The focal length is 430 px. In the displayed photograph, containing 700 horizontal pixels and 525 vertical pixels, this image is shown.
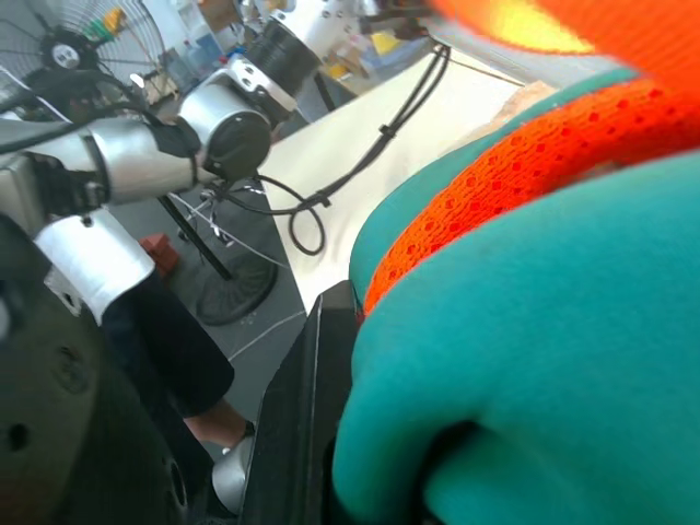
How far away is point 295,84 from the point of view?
359mm

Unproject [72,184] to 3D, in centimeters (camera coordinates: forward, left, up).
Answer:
(29.7, 18.9, 5.4)

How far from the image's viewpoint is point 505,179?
6.4cm

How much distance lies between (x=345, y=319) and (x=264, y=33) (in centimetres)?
34.1

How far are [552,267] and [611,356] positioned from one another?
0.039 feet

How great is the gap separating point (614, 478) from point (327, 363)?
1.56 inches

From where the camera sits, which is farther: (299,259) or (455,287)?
(299,259)

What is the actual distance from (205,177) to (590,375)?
1.152ft

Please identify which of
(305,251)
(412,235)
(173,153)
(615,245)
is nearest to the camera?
(615,245)

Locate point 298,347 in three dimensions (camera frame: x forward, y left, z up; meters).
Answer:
(0.073, 0.008, -0.014)

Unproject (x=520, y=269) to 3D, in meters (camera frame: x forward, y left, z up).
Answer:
(0.050, -0.020, -0.001)

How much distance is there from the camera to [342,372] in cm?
6.6

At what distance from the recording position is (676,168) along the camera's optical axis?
5.1cm

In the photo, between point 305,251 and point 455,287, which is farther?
point 305,251

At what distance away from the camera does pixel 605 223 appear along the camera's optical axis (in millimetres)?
49

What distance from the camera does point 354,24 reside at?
0.342m

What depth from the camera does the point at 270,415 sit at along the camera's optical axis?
6.5 centimetres

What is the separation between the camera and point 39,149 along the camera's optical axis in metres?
0.289

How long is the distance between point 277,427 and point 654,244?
5.4cm

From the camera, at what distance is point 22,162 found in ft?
0.885

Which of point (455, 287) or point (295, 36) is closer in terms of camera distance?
point (455, 287)

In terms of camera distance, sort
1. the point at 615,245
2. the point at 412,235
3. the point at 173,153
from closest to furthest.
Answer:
the point at 615,245 < the point at 412,235 < the point at 173,153
